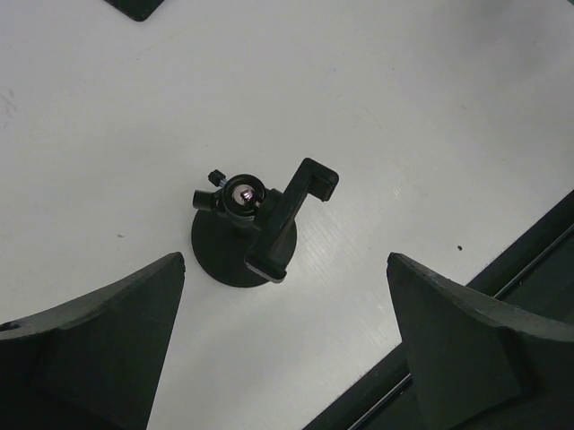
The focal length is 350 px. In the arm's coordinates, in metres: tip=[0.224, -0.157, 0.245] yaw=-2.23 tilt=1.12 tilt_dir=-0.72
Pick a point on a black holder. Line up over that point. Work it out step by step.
Black holder: pixel (254, 250)
Going straight down, the gripper lands at: (276, 270)
Error right in the picture ≈ -0.012 m
Error up in the picture ≈ 0.011 m
Picture right, in the arm's axes = (cos(yaw), sin(yaw)) = (cos(-2.23), sin(-2.23)) = (-0.612, -0.790)
Picture up, in the arm's axes = (-sin(yaw), cos(yaw)) = (0.790, -0.612)
Move = error right · picture right + error up · picture up = -0.012 · (-0.612, -0.790) + 0.011 · (0.790, -0.612) = (0.016, 0.003) m
Goal = tip + move = (0.224, -0.157) + (0.016, 0.003) = (0.240, -0.154) m
Length of the move = √(0.016² + 0.003²) = 0.016 m
Lined up before moving (within 0.02 m)? 0.016 < 0.02, so yes
